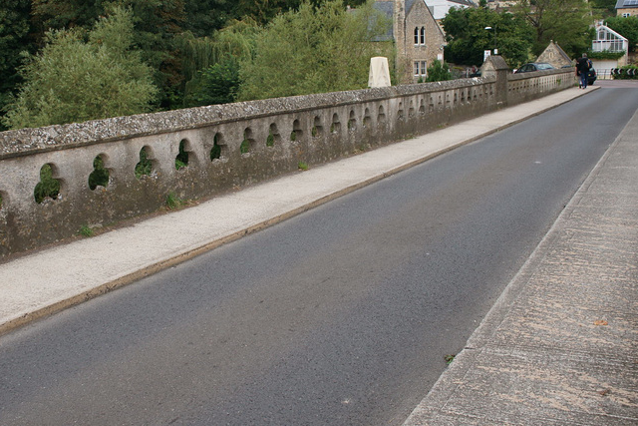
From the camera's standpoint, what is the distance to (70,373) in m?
5.01

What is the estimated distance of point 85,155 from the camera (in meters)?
8.58

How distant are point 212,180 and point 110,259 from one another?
3.67m

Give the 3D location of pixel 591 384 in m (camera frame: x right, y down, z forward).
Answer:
(1.78, 1.12, 4.74)

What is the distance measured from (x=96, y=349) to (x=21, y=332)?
2.75 ft

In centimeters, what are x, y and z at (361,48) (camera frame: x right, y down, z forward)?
(187, -738, 3118)

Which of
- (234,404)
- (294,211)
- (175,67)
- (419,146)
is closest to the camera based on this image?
(234,404)

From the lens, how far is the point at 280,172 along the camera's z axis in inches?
510

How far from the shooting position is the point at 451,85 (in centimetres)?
2270

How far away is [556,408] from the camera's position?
4.42 m

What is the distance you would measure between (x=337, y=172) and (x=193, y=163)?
361cm

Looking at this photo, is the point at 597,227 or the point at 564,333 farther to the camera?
the point at 597,227

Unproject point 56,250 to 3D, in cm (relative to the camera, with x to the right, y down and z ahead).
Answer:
(-309, 45, 800)

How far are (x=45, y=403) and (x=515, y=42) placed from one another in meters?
72.1

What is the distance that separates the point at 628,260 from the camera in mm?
7553

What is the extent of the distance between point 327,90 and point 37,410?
78.9 feet

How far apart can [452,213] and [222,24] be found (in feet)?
189

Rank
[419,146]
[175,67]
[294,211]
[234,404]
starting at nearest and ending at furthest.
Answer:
[234,404]
[294,211]
[419,146]
[175,67]

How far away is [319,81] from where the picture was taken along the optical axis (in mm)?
27442

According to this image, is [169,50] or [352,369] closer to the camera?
[352,369]

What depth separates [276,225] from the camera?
9.57m

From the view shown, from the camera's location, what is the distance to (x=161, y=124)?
974 centimetres

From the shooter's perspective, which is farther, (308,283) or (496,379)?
(308,283)
